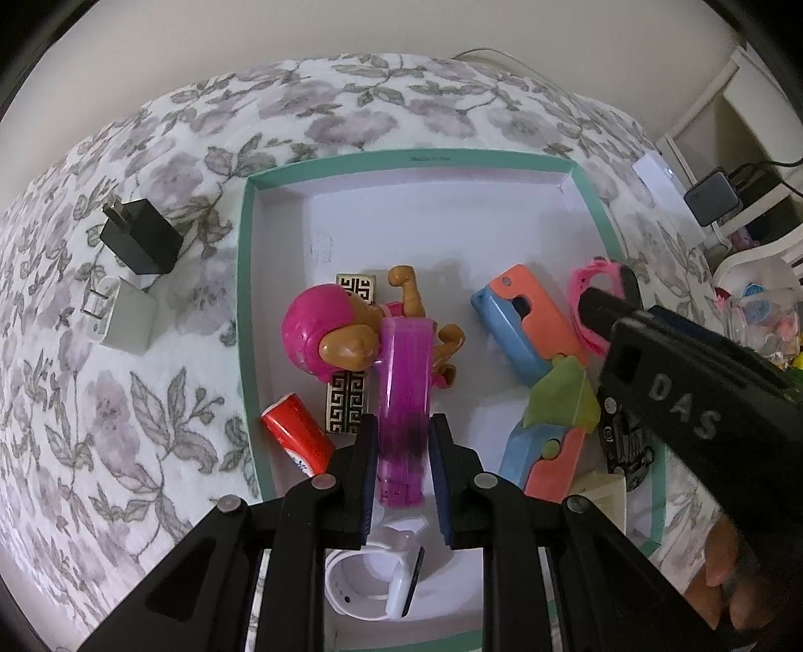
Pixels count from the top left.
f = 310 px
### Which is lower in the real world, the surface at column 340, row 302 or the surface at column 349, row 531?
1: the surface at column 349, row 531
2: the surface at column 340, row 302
2

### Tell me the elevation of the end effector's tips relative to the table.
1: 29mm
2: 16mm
1

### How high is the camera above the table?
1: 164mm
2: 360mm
1

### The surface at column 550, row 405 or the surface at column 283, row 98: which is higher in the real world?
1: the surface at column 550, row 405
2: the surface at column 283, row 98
1

